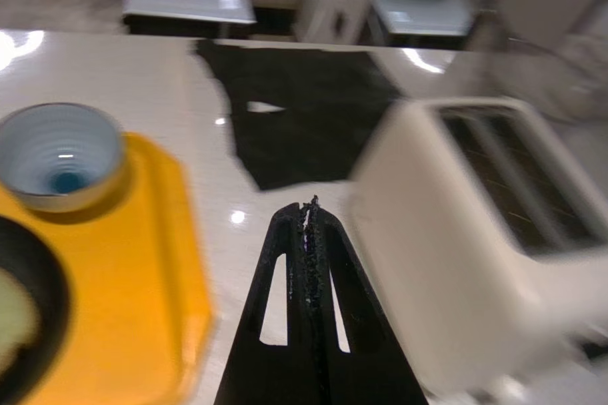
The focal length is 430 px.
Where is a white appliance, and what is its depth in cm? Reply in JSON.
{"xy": [513, 270], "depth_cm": 26.5}
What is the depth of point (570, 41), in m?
0.682
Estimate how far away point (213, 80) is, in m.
0.564
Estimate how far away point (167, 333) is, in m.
0.367
